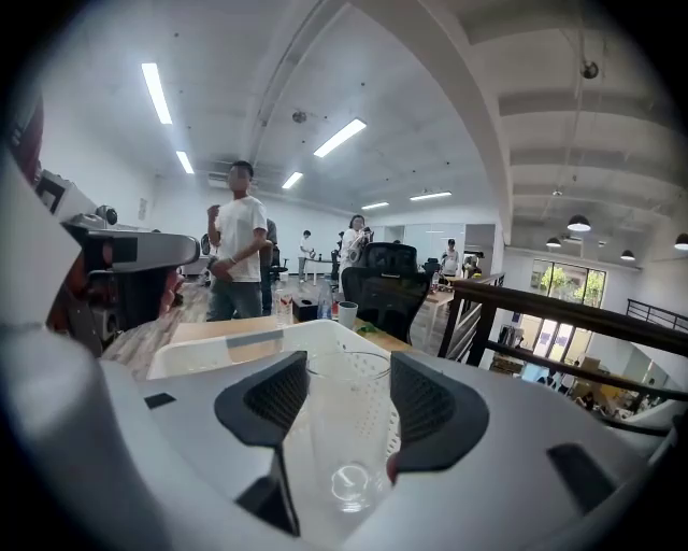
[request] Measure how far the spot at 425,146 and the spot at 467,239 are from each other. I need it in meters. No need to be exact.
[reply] 2.8
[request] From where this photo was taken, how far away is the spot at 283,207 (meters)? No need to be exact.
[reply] 5.2
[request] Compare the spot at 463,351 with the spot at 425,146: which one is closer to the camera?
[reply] spot at 463,351
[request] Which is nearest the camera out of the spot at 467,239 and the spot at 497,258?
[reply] spot at 497,258
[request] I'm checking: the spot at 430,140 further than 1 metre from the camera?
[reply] Yes.
